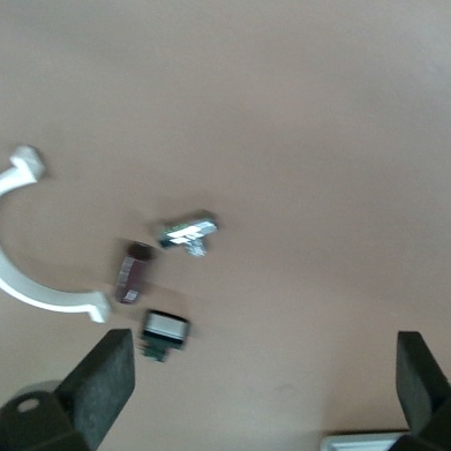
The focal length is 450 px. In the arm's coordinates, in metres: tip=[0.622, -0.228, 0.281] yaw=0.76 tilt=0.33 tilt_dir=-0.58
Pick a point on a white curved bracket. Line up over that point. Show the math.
White curved bracket: at (29, 167)
Spot straight below the gripper: (257, 132)
Error right in the picture ≈ -0.210 m
Error up in the picture ≈ -0.017 m
Picture right, in the arm's axes = (cos(yaw), sin(yaw)) = (cos(0.76), sin(0.76)) = (0.725, 0.689)
Picture up, in the arm's axes = (-sin(yaw), cos(yaw)) = (-0.689, 0.725)
Move = error right * picture right + error up * picture up = -0.210 * (0.725, 0.689) + (-0.017) * (-0.689, 0.725) = (-0.141, -0.157) m
New position = tip + move = (0.622, -0.228) + (-0.141, -0.157) = (0.481, -0.385) m
Distance to move = sqrt((-0.141)^2 + (-0.157)^2) = 0.211 m
Lined up before the move (within 0.02 m)? 0.211 >= 0.02, so no
